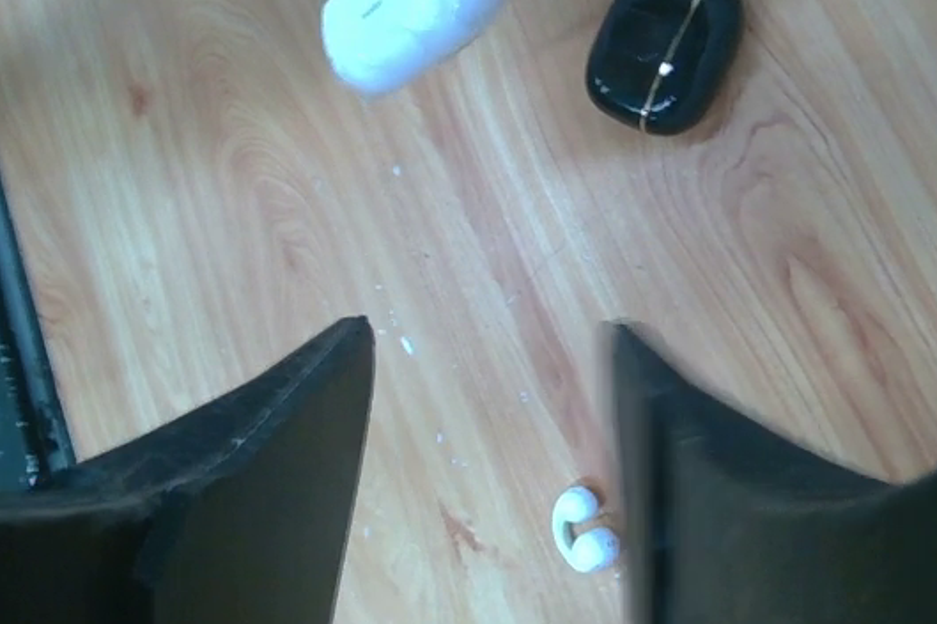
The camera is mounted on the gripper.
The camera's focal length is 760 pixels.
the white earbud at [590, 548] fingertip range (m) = 0.139
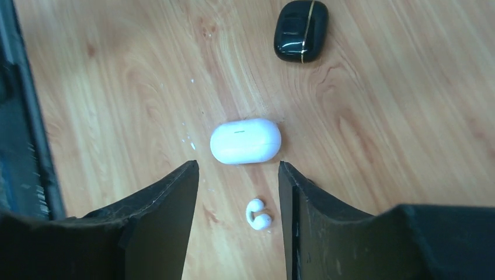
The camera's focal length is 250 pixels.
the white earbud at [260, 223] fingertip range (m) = 0.097
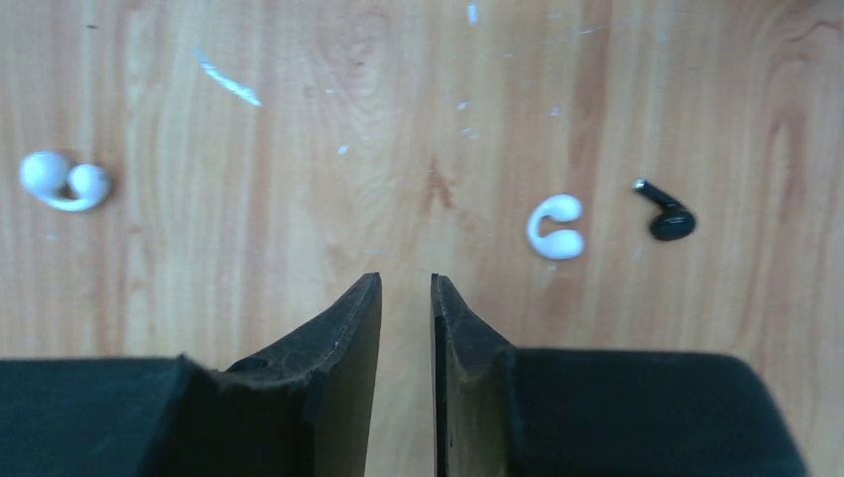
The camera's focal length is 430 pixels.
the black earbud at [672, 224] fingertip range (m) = 0.125
